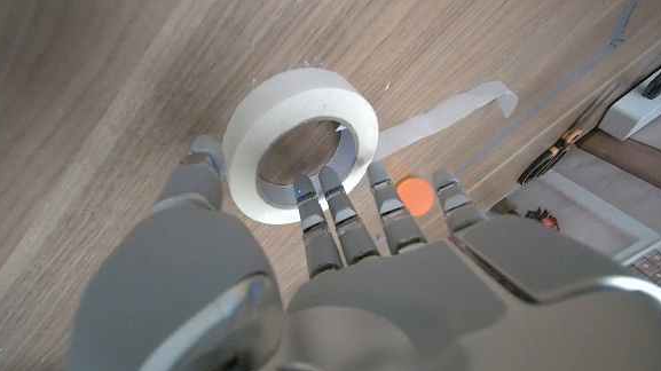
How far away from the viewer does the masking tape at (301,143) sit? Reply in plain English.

It's about 198 mm away.

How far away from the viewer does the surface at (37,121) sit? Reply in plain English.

It's about 112 mm away.

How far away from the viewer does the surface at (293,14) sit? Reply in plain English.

It's about 138 mm away.

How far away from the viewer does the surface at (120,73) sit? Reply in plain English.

It's about 116 mm away.

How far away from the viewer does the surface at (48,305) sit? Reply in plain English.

It's about 184 mm away.

